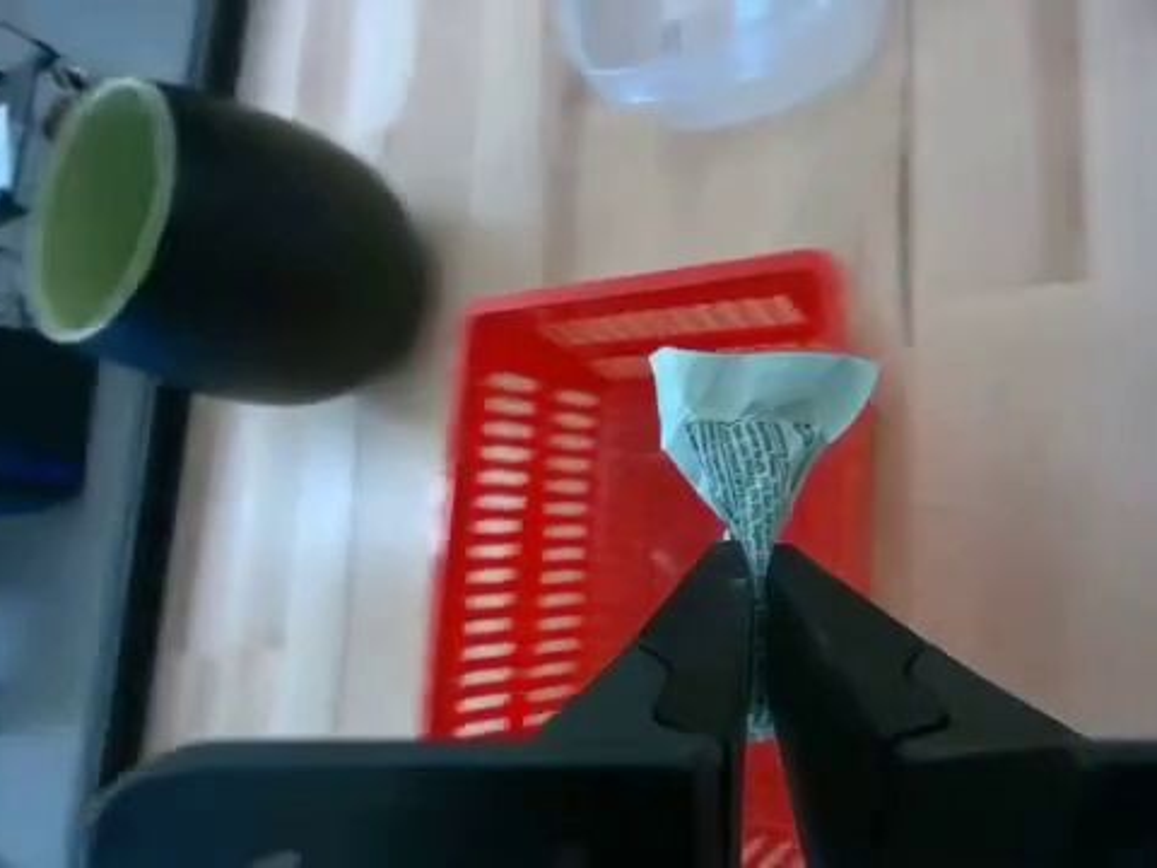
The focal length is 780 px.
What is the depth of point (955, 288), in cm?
20.7
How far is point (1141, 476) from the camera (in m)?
0.179
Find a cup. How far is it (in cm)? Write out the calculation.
Location: (230, 256)
Opposite edges: (191, 386), (270, 115)
Apparent size = √((270 - 191)² + (386 - 115)²) = 282 px
Real size ≈ 9.2 cm
Distance = focal length · real size / apparent size = 780 · 9.2 / 282 = 25.4 cm
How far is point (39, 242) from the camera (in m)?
0.257
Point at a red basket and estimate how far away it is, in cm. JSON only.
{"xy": [584, 526], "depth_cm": 24.7}
